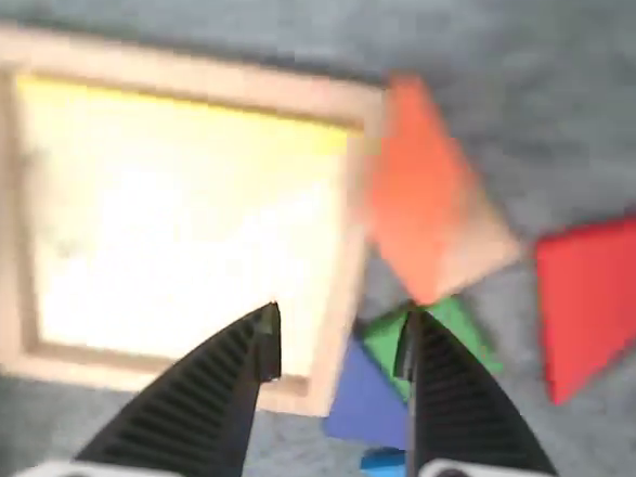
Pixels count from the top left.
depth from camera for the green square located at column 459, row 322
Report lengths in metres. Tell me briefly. Approximately 0.171 m.
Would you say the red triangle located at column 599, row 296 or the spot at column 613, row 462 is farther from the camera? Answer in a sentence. I'd go with the spot at column 613, row 462.
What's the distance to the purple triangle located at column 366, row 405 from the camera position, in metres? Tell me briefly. 0.183 m.
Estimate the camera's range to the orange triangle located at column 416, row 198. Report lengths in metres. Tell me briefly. Somewhere near 0.153 m.
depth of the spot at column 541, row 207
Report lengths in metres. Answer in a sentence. It's roughly 0.160 m from the lens.
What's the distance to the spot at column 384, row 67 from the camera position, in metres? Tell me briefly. Maybe 0.146 m.
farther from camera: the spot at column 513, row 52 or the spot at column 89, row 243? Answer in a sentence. The spot at column 89, row 243 is the farther one.
